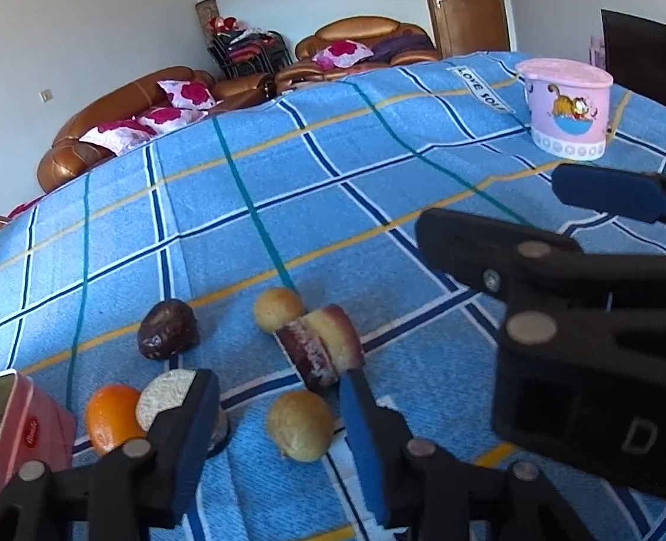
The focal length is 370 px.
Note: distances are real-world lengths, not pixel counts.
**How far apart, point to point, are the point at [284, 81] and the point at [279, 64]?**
The direct distance between the point at [284, 81] and the point at [279, 64] works out to 0.67 meters.

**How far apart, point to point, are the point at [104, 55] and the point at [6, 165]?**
The direct distance between the point at [104, 55] and the point at [6, 165] works out to 1.34 meters.

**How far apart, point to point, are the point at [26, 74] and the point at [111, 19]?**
The direct distance between the point at [26, 74] and the point at [111, 19] works out to 1.08 meters.

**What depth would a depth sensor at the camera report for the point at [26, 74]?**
The image puts the point at [26, 74] at a depth of 1.56 meters.

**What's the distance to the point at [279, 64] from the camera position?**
The point at [279, 64] has a depth from the camera of 3.44 meters.

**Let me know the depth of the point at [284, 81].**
Measured from the camera, the point at [284, 81] is 3.00 meters away.

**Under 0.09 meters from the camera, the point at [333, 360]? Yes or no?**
No

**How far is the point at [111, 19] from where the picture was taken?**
Seen from the camera, the point at [111, 19] lies at a depth of 2.19 meters.

